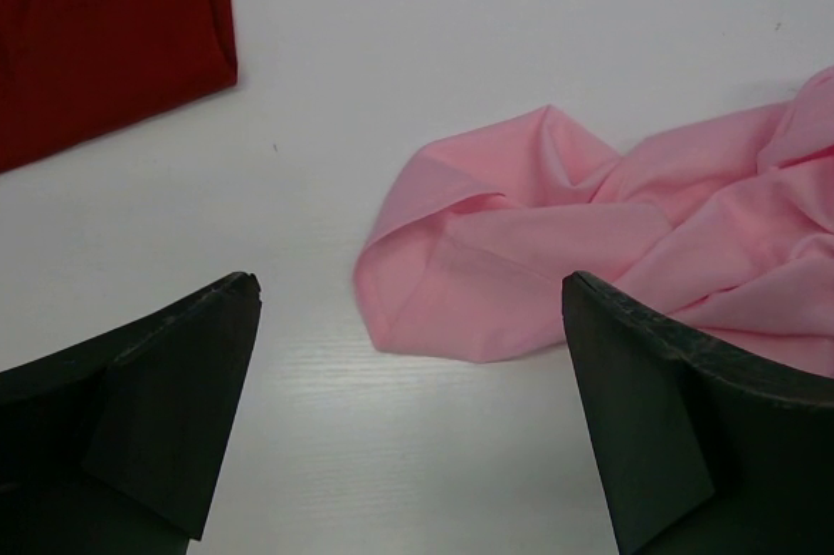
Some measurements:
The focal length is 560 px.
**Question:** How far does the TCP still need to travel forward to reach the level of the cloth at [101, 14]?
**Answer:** 0.313 metres

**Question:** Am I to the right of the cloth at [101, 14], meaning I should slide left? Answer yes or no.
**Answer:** yes

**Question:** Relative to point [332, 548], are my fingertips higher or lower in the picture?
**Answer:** higher

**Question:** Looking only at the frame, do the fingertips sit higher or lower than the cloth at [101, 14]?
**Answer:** lower

